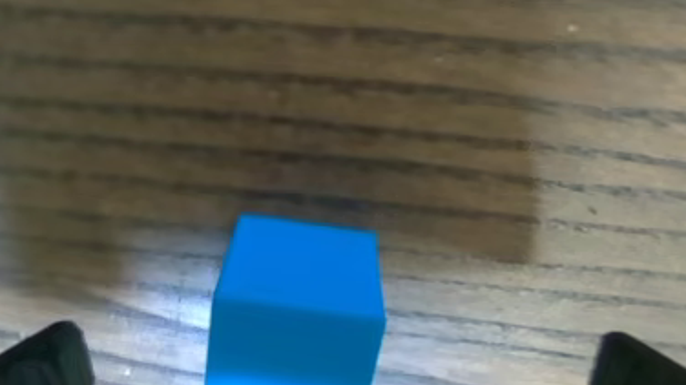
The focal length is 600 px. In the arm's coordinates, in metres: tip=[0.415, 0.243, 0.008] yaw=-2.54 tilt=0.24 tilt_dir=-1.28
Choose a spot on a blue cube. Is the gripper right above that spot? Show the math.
Blue cube: at (294, 325)
Spot straight below the gripper: (342, 354)
Offset right in the image ≈ -0.007 m
Offset up in the image ≈ 0.010 m
Image right, in the arm's axes = (cos(yaw), sin(yaw)) = (cos(-2.54), sin(-2.54)) = (-0.824, -0.566)
Image up, in the arm's axes = (-sin(yaw), cos(yaw)) = (0.566, -0.824)
Move = offset right × image right + offset up × image up = -0.007 × (-0.824, -0.566) + 0.010 × (0.566, -0.824) = (0.011, -0.004) m
New position = tip + move = (0.415, 0.243) + (0.011, -0.004) = (0.426, 0.239) m
Length of the move = √(0.011² + (-0.004)²) = 0.012 m
Lined up (within 0.02 m)? 0.012 < 0.02, so yes
